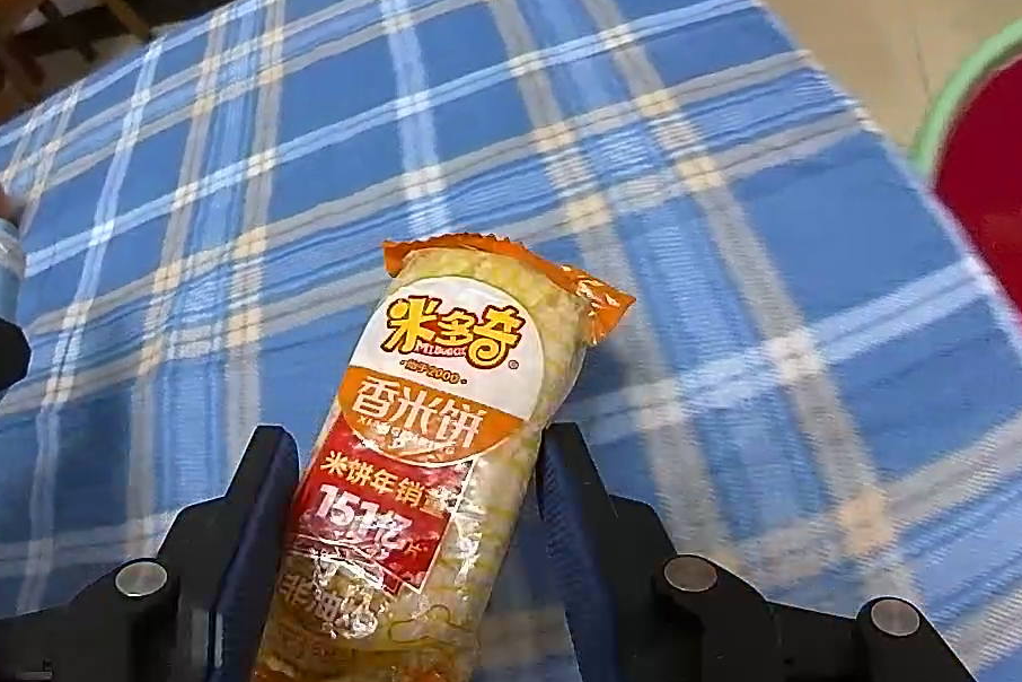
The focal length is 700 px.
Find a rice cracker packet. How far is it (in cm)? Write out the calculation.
Pixel: (466, 360)
Endpoints: (316, 451), (512, 528)
Size in pixels = √((512 − 316)² + (528 − 451)²) = 211 px
Real size ≈ 3.4 cm
Distance from the camera = focal length × real size / size in pixels = 700 × 3.4 / 211 = 11.3 cm
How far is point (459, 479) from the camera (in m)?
0.105
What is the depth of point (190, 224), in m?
0.271
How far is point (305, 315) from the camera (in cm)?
21.8
